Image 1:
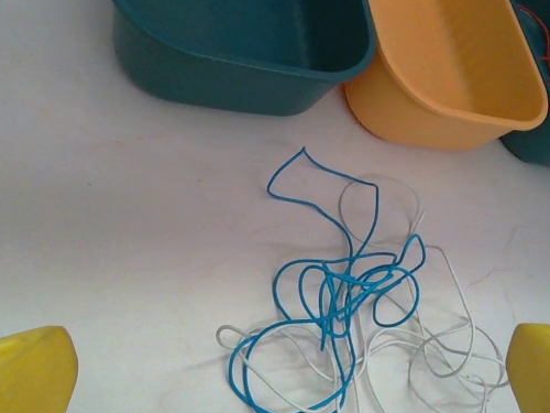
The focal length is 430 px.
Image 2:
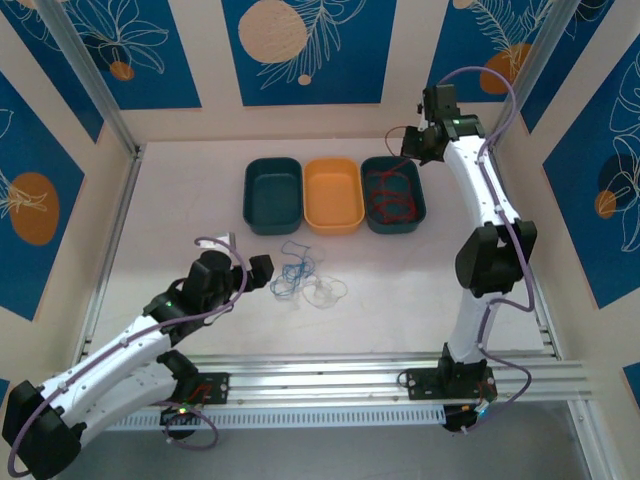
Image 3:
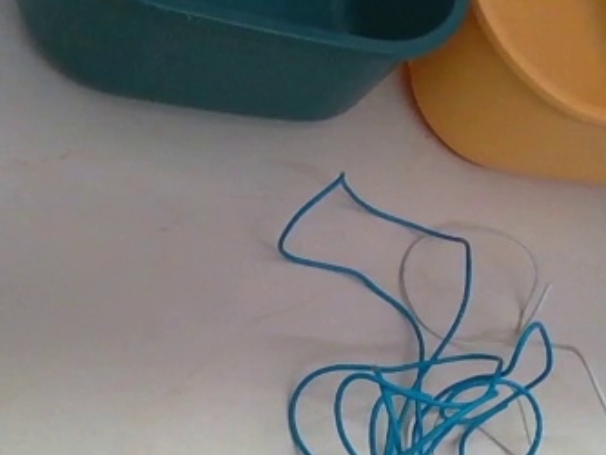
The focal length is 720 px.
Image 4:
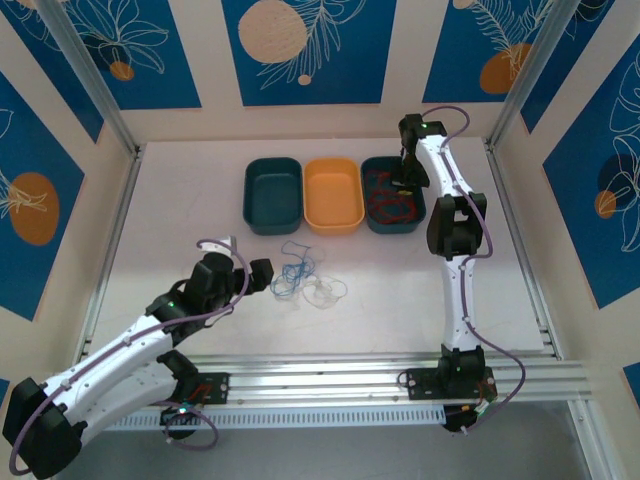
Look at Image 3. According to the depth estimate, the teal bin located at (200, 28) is 21.6 cm from the camera.
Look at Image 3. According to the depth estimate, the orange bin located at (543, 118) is 28.2 cm from the camera.
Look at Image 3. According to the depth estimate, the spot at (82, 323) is 22.1 cm from the camera.
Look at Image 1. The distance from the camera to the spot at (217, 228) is 25.3 cm.
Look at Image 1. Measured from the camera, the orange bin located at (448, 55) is 40.5 cm away.
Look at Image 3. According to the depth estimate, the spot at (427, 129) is 32.5 cm from the camera.
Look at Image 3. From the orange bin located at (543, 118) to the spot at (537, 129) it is 0.9 cm.
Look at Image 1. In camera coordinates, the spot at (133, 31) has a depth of 21.1 cm.
